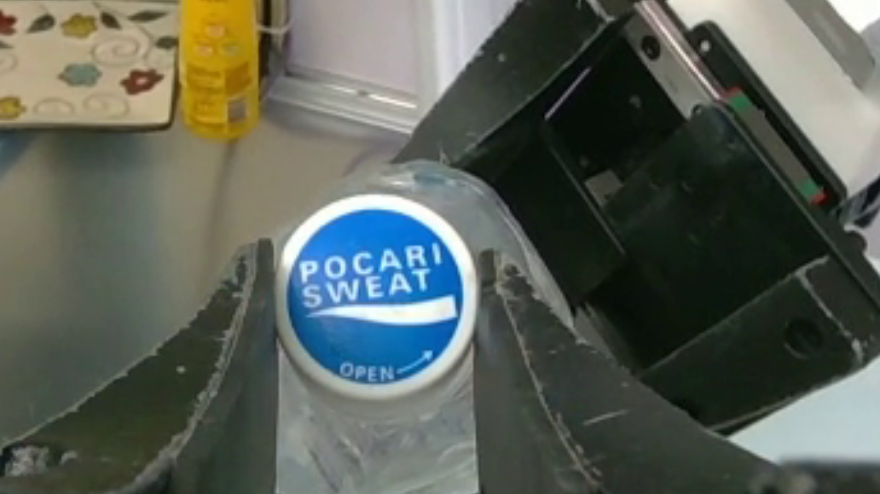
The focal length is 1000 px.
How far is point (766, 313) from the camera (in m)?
0.206
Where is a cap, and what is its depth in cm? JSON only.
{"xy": [377, 277], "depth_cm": 12.6}
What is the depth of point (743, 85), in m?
0.221
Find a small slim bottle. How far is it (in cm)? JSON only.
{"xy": [218, 65], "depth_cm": 84.3}
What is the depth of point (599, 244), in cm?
25.2
